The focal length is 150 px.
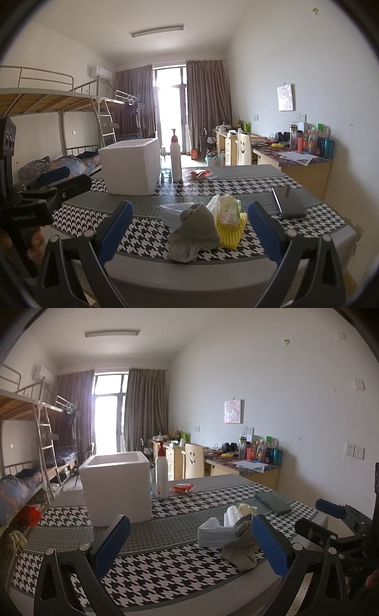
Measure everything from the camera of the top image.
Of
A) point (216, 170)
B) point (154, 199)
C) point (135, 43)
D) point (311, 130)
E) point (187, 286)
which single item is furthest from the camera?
point (135, 43)

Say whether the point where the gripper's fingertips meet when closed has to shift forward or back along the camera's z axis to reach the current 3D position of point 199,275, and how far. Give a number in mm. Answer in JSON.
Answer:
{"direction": "forward", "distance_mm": 42}

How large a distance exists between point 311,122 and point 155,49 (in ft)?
12.820

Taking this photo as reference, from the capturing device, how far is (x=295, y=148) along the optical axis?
39.66 inches

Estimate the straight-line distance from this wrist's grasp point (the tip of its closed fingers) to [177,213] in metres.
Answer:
0.145

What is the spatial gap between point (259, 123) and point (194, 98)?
214.9cm

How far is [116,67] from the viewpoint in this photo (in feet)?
11.098

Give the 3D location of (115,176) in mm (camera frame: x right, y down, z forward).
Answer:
(-236, 48, 419)

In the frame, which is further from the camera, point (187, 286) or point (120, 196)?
point (120, 196)

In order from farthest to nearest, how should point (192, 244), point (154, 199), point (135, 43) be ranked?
point (135, 43), point (154, 199), point (192, 244)

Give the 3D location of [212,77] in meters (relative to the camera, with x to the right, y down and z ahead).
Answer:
(0.615, -2.295, 3.459)

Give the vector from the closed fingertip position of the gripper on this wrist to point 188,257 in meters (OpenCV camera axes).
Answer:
(-0.002, 0.119, 0.069)

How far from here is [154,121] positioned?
12.363ft

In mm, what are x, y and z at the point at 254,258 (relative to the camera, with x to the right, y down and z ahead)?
(113, 165, 190)

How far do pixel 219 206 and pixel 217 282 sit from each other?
16.1 centimetres

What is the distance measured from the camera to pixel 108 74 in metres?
2.959

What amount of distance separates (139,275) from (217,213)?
0.628 feet

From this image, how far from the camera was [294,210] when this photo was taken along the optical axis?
0.278 metres

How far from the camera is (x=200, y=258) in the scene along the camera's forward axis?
8.14 inches

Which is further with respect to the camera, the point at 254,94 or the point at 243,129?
the point at 243,129

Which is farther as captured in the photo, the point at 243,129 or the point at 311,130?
the point at 243,129

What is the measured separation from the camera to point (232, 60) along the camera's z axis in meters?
2.792

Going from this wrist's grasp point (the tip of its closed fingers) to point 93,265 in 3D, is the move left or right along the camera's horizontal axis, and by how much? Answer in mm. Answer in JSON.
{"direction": "left", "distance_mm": 43}

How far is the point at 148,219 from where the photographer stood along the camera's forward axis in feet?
1.050

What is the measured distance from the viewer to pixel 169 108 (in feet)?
12.711

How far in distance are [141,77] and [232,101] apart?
2.631 m

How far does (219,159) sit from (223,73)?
252.6 cm
